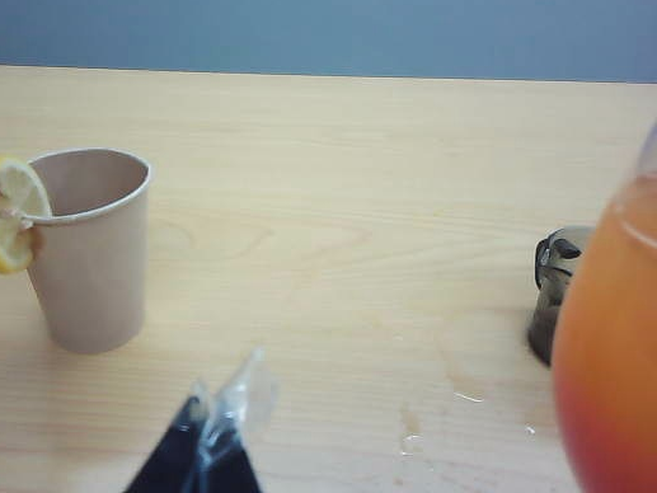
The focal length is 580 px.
1. If you had to move the tan paper cup located at (x=94, y=257) by hand to line it up with the gripper, which sideways direction in the image would you move it?
Right
2. Does pushing the gripper 37 cm ahead make its fingertips overshoot the tan paper cup located at (x=94, y=257)?
Yes
3. If the yellow lemon slice located at (x=3, y=214) is moved to line up with the still gripper, must that move be to the right?
Yes
